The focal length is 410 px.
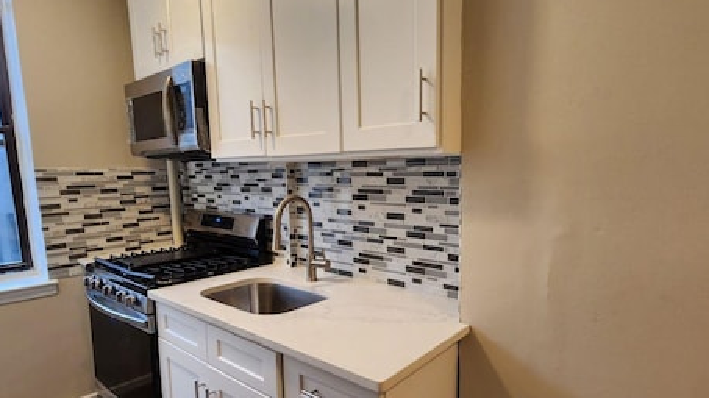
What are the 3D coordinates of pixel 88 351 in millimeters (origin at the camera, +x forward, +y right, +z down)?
(2372, -1516, 881)

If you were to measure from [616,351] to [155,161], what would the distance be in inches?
103

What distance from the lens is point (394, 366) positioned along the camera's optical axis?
97cm

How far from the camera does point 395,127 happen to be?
1184 millimetres

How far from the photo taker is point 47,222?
2247 mm

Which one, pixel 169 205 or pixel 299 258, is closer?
pixel 299 258

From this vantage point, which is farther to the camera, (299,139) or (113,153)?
(113,153)

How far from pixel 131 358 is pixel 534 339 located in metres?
1.74

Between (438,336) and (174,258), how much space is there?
1573mm

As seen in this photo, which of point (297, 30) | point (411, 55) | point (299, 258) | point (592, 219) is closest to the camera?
point (592, 219)

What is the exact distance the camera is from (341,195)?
1840mm

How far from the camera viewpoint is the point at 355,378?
0.94 metres

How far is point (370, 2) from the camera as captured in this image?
1225 millimetres

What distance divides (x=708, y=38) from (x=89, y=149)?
8.85ft

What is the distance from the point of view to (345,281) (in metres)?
1.75

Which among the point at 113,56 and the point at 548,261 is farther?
the point at 113,56

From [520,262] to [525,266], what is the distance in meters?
0.01

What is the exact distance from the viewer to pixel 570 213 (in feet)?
3.25

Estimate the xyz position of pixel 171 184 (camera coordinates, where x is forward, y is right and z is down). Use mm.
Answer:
(2641, -1134, -79)

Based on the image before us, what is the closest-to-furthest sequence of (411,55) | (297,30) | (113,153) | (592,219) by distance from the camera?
(592,219) < (411,55) < (297,30) < (113,153)

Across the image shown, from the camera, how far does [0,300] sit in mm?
2102

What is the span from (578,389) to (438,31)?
3.20 feet

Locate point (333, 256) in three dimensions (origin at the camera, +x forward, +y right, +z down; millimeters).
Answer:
(1889, -92, 269)
